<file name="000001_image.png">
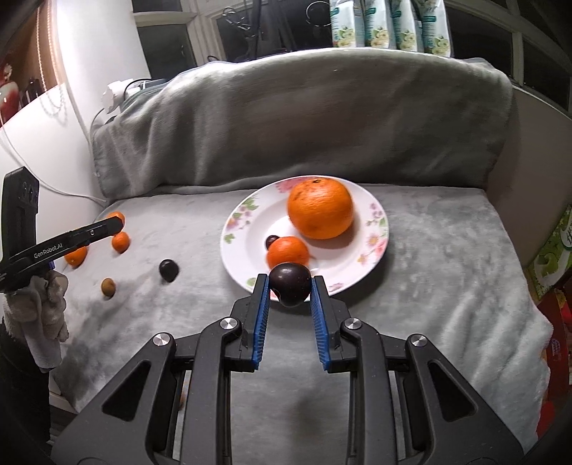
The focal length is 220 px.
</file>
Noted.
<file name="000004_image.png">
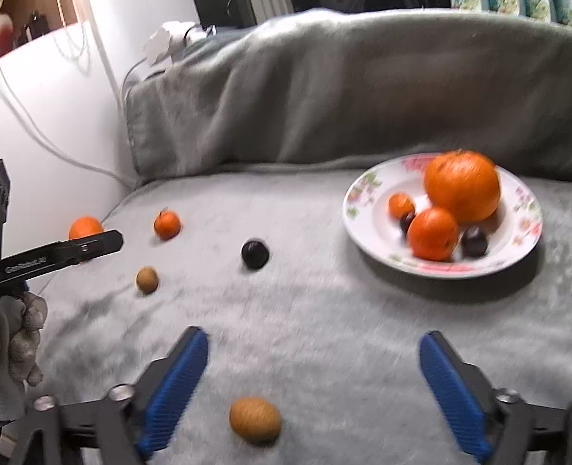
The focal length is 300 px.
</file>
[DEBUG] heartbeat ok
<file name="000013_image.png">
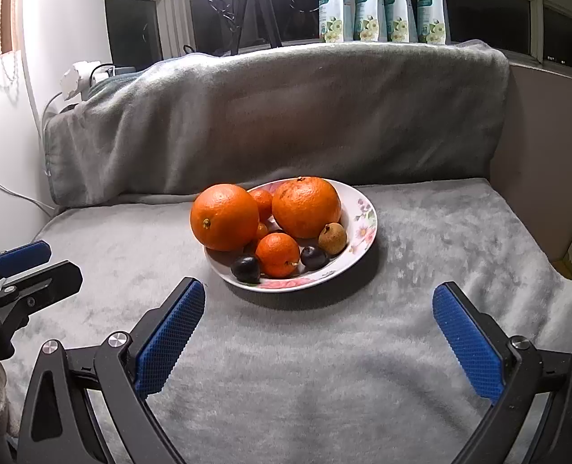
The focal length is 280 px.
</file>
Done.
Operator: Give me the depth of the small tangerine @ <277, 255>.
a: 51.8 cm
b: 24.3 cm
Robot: b
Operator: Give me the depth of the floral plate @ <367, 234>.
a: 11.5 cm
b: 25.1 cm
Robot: b
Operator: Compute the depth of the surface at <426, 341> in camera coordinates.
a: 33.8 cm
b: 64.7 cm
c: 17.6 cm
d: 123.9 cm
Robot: c
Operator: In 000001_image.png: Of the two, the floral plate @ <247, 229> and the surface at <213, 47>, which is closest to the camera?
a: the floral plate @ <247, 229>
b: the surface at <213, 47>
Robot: a
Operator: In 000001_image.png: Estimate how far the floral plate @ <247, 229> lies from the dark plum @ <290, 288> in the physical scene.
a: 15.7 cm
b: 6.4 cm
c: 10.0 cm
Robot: a
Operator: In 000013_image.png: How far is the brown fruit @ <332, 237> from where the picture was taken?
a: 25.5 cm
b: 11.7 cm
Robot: a
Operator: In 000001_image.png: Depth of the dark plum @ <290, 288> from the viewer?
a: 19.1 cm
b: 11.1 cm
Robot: b
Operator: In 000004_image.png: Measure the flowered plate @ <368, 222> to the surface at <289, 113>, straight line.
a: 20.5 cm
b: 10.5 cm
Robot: a
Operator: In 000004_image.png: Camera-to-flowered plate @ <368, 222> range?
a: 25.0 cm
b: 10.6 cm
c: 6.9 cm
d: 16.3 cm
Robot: a
